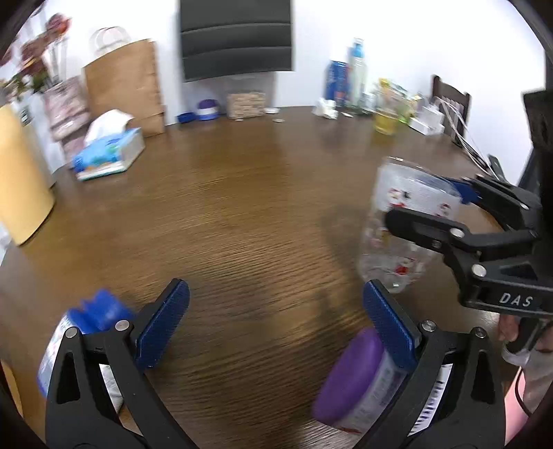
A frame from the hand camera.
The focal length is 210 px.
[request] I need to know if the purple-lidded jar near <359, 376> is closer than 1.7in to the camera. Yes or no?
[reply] no
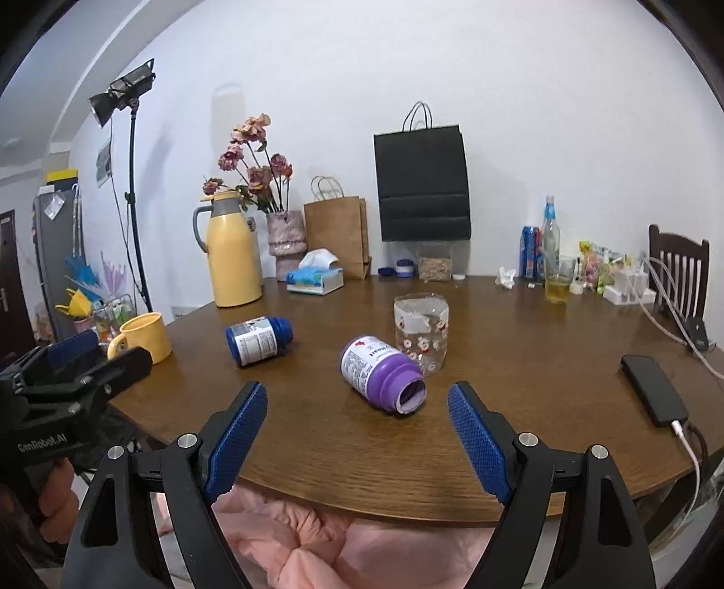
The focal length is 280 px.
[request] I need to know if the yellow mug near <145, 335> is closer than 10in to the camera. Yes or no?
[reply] no
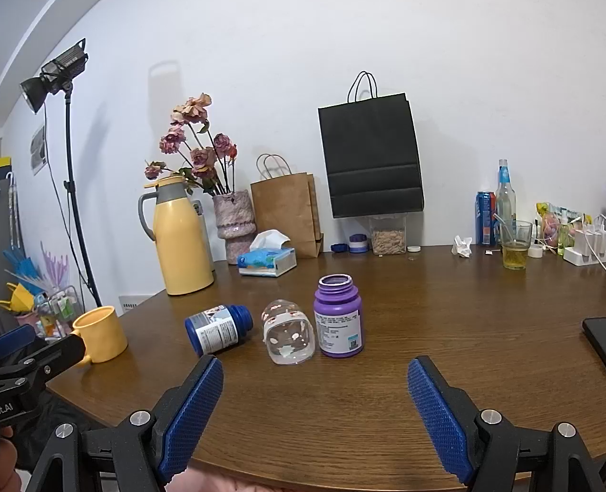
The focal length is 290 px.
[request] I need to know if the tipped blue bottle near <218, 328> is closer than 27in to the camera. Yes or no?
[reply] yes
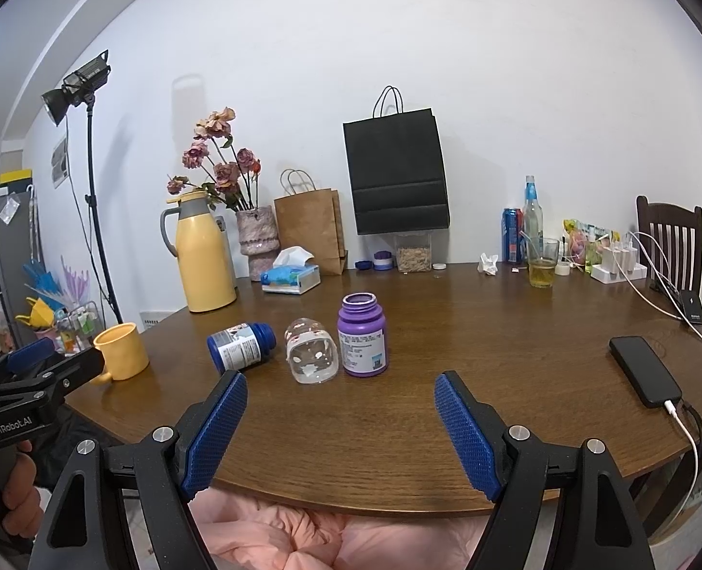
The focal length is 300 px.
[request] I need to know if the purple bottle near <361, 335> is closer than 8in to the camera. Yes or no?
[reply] no
